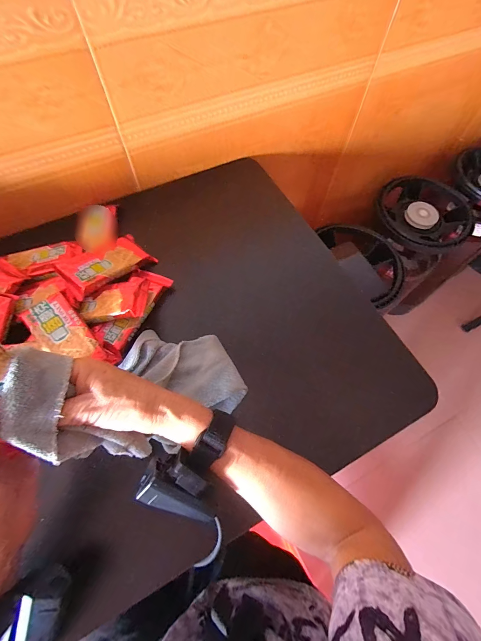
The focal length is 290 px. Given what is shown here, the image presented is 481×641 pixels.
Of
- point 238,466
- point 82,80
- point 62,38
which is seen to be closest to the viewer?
point 238,466

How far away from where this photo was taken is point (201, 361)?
0.356 metres

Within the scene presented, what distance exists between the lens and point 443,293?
1.207 m

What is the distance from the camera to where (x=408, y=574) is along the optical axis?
0.214 metres

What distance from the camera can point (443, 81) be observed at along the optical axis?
2.012ft

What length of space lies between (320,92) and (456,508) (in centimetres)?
128.3

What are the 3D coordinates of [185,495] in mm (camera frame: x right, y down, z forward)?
(-47, 150, 252)

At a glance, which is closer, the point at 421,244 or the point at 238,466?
the point at 238,466

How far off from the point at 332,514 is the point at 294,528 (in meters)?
0.037

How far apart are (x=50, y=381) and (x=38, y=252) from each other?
0.255 m

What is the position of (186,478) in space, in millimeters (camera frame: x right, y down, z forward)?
(-46, 134, 250)

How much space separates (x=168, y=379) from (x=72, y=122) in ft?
1.123

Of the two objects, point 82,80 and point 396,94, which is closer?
point 82,80

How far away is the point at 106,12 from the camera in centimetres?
30.6

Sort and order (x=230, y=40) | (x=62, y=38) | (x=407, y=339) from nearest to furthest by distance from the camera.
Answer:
1. (x=62, y=38)
2. (x=230, y=40)
3. (x=407, y=339)

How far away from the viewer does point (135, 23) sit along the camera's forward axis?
32.3 centimetres

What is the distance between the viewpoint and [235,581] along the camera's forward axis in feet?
1.277

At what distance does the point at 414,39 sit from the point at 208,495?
29.41 inches

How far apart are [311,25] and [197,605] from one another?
0.784m

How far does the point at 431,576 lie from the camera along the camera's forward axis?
0.941m

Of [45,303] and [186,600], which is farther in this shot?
[186,600]

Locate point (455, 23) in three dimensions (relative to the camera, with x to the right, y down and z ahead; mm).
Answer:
(370, -513, 508)

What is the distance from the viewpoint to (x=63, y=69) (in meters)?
0.328
